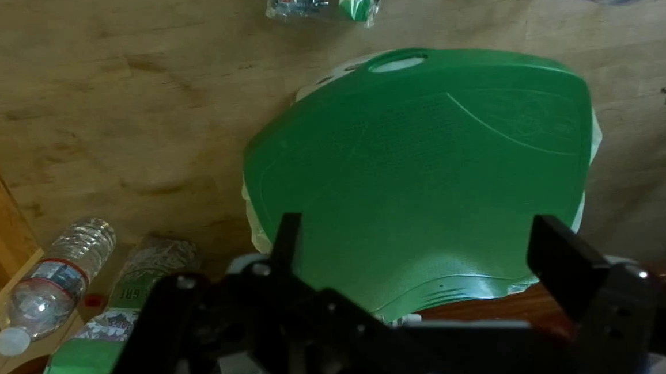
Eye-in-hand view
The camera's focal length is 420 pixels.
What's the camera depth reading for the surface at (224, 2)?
About 46.1 centimeters.
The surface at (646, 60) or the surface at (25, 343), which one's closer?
The surface at (25, 343).
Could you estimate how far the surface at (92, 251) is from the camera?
About 53.4 centimeters.
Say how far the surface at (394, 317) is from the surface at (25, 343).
About 36.2 centimeters.
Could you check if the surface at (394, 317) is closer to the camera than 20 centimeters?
No.
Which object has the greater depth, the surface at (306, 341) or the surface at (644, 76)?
The surface at (644, 76).
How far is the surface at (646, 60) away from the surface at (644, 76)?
About 2.0 centimeters.
